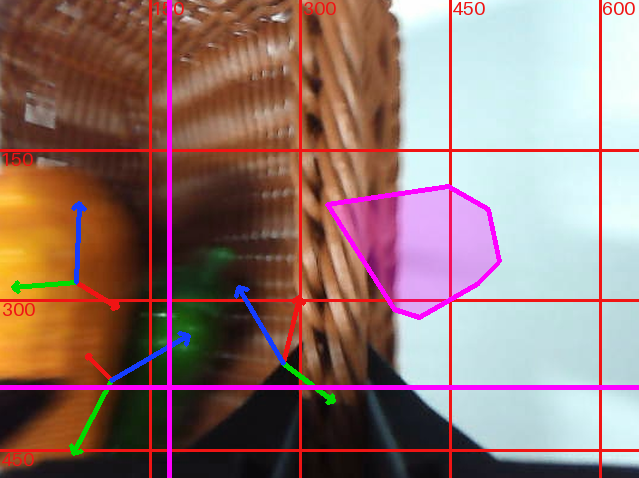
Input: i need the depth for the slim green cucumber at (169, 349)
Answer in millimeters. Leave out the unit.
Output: 196
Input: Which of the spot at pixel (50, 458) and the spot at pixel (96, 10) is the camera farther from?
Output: spot at pixel (96, 10)
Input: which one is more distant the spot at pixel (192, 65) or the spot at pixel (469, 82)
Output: spot at pixel (469, 82)
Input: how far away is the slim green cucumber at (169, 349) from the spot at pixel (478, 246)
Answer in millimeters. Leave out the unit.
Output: 164
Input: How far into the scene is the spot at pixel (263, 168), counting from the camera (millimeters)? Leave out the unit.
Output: 205
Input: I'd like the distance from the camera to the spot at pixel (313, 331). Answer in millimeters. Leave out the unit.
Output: 104
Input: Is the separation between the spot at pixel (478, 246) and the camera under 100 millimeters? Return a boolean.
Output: false
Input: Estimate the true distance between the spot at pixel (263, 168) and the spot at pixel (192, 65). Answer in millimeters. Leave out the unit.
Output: 62
